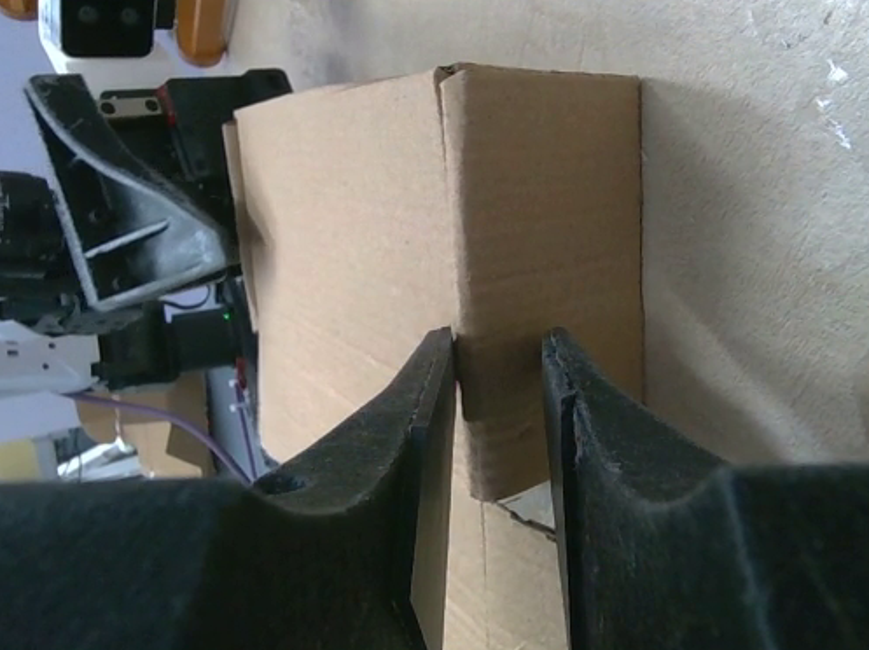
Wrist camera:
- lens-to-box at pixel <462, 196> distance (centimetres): 13.5
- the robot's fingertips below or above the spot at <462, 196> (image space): below
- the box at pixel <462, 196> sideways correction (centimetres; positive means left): 0.8
